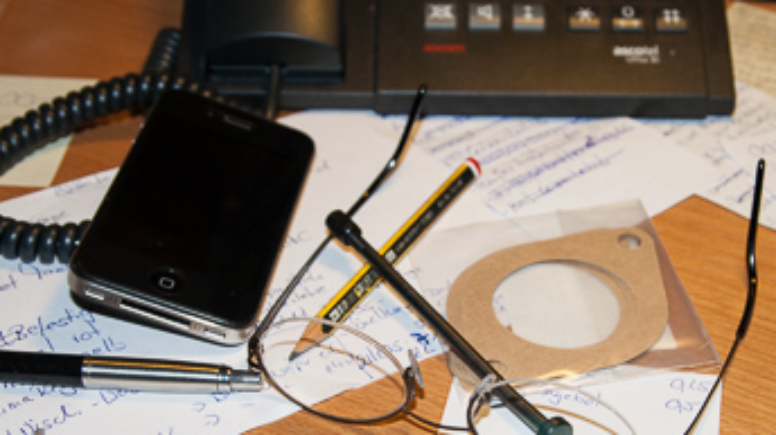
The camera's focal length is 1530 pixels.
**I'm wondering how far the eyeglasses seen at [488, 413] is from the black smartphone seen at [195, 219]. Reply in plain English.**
4 inches

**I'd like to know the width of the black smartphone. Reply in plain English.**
About 2 inches across.

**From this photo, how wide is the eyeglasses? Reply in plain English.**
roughly 5 inches

